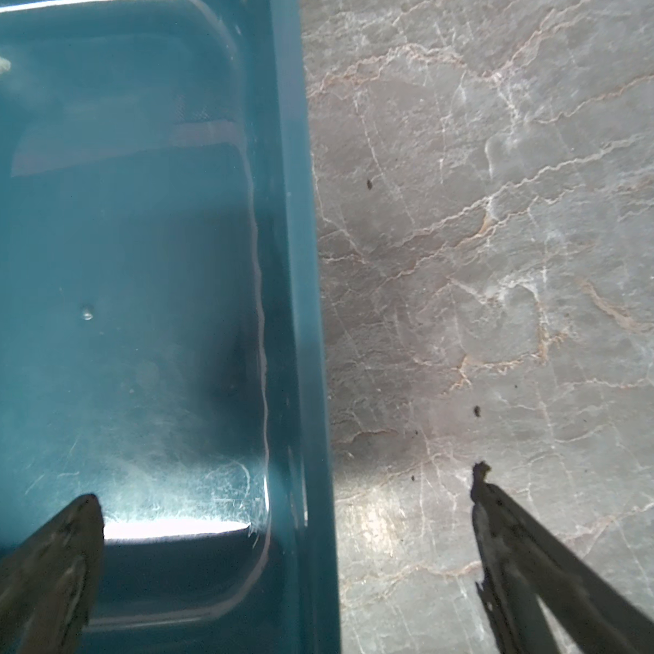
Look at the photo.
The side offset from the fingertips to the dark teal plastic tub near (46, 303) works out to 3.6 in to the left.
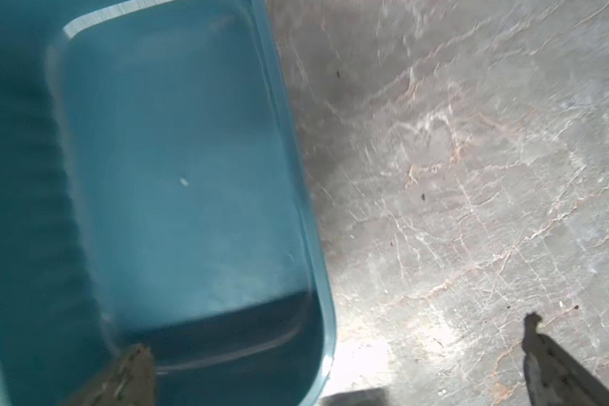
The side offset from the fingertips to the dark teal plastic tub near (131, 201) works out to 5.2 in to the left.
